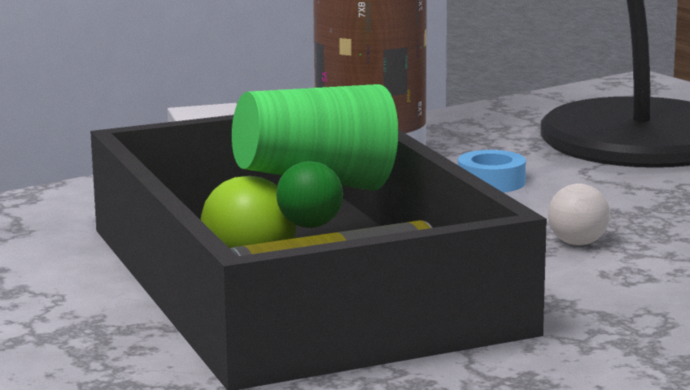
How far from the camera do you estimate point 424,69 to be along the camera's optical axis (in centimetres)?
129.1

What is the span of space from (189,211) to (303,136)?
10.5 cm

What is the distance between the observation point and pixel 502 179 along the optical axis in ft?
4.158

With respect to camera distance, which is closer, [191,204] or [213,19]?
[191,204]

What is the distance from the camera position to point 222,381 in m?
0.938

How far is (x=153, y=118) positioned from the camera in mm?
1733

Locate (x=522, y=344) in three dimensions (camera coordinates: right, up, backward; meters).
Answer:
(0.106, -0.089, -0.990)

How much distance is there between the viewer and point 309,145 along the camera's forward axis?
1.066 m

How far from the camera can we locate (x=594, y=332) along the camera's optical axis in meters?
1.006

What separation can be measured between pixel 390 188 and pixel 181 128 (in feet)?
0.512

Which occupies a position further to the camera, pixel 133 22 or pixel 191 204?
pixel 133 22

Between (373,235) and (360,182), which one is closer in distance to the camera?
(373,235)

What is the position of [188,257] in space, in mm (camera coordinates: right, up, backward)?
(-92, -36, -972)

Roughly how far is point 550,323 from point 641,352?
0.066m

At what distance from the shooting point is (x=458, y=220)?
1065 mm

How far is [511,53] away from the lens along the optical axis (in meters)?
5.220

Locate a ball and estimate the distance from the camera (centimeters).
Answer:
(309, 194), 104.2 centimeters

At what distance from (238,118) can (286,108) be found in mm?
42
